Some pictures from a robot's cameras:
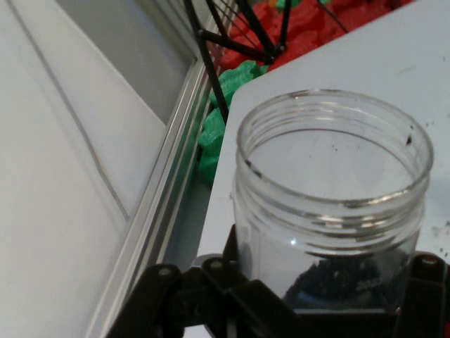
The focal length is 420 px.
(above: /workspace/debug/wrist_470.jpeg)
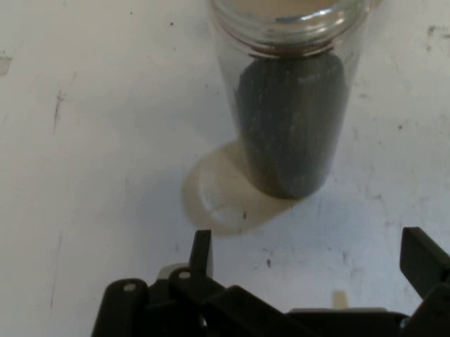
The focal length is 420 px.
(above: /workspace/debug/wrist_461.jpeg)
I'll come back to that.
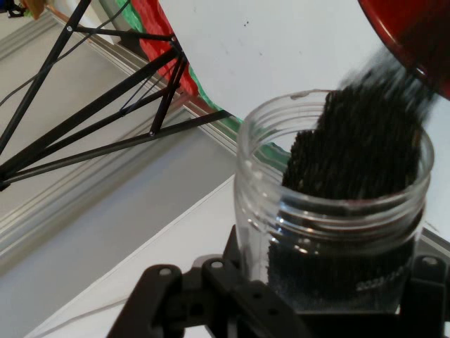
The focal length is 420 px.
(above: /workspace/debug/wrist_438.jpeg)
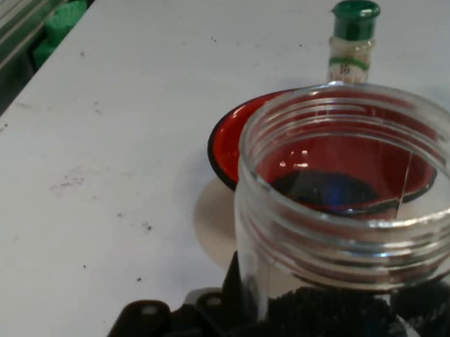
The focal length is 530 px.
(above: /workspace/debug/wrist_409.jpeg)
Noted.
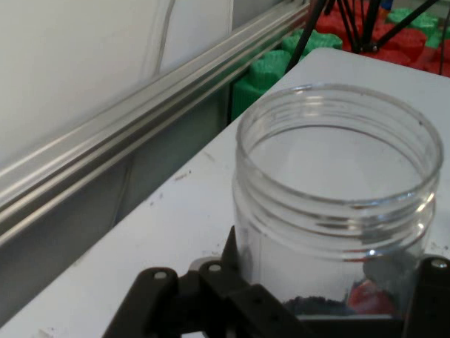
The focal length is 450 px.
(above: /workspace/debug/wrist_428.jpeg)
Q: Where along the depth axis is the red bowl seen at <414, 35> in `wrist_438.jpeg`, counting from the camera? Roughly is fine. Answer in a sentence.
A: The range from the camera to the red bowl seen at <414, 35> in `wrist_438.jpeg` is 22 cm.
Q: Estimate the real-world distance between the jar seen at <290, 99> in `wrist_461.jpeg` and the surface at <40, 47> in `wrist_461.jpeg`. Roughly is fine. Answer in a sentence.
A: The real-world distance between the jar seen at <290, 99> in `wrist_461.jpeg` and the surface at <40, 47> in `wrist_461.jpeg` is approximately 29 cm.
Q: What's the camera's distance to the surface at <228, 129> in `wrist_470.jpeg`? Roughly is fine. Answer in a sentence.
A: By my estimate, the surface at <228, 129> in `wrist_470.jpeg` is 74 cm from the camera.
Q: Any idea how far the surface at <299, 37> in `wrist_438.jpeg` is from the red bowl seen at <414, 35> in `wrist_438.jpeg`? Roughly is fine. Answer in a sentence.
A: A straight line from the surface at <299, 37> in `wrist_438.jpeg` to the red bowl seen at <414, 35> in `wrist_438.jpeg` would be 20 cm long.
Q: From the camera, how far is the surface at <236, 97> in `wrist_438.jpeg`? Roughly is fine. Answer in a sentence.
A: In camera coordinates, the surface at <236, 97> in `wrist_438.jpeg` has a depth of 67 cm.
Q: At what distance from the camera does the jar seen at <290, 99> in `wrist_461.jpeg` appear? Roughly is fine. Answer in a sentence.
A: The z-distance from the camera to the jar seen at <290, 99> in `wrist_461.jpeg` is 19 cm.
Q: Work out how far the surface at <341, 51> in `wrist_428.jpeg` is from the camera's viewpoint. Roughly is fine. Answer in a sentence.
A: The surface at <341, 51> in `wrist_428.jpeg` lies at roughly 85 cm from the camera.
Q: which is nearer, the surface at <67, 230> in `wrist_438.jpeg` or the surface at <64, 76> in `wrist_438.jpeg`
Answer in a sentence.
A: Between the surface at <64, 76> in `wrist_438.jpeg` and the surface at <67, 230> in `wrist_438.jpeg`, the nearer to the camera turns out to be the surface at <67, 230> in `wrist_438.jpeg`.
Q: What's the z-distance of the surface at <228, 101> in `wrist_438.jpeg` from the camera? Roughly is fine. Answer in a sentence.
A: The estimated depth of the surface at <228, 101> in `wrist_438.jpeg` from the camera is 71 cm.
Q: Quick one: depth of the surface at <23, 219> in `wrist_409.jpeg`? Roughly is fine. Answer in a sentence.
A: The distance from the camera to the surface at <23, 219> in `wrist_409.jpeg` is 41 cm.
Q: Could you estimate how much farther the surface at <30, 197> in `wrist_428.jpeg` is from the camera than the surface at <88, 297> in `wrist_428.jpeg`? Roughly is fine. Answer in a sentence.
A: The surface at <30, 197> in `wrist_428.jpeg` is farther from the camera than the surface at <88, 297> in `wrist_428.jpeg` by 13 cm.
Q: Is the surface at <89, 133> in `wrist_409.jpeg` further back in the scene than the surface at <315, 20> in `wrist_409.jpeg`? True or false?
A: False.
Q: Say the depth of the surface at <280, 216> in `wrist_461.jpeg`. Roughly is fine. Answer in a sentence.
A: The camera depth at the surface at <280, 216> in `wrist_461.jpeg` is 30 cm.
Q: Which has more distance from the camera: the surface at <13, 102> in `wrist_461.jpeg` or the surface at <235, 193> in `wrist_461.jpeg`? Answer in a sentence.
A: Of the surface at <235, 193> in `wrist_461.jpeg` and the surface at <13, 102> in `wrist_461.jpeg`, the one sitting further away is the surface at <13, 102> in `wrist_461.jpeg`.
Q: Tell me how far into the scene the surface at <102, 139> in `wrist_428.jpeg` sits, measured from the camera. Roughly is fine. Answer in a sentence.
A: From the lens, the surface at <102, 139> in `wrist_428.jpeg` is about 60 cm away.
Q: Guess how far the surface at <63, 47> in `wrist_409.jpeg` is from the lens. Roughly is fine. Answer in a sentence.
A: The camera's distance to the surface at <63, 47> in `wrist_409.jpeg` comes out to 68 cm.
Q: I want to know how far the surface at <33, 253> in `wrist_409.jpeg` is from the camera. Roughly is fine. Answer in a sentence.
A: The estimated depth of the surface at <33, 253> in `wrist_409.jpeg` from the camera is 38 cm.
